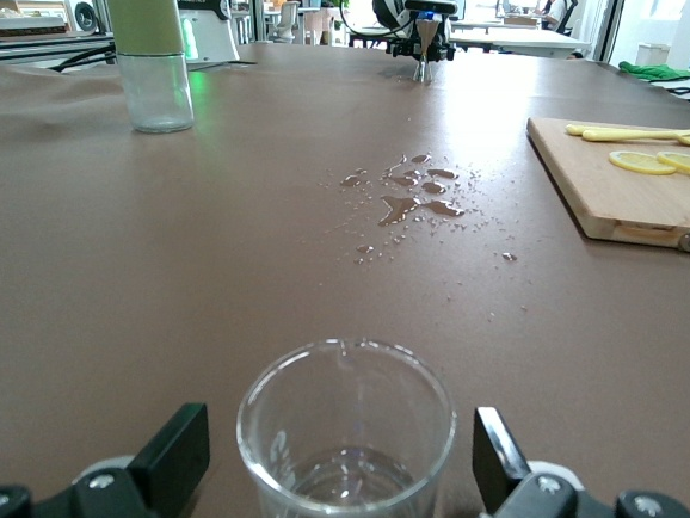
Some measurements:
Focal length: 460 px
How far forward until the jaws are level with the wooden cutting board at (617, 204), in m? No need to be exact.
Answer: 0.18 m
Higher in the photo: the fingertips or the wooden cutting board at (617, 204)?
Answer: the wooden cutting board at (617, 204)
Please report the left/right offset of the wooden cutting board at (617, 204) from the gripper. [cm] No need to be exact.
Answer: right by 19 cm
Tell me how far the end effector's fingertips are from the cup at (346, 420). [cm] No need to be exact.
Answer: 1 cm
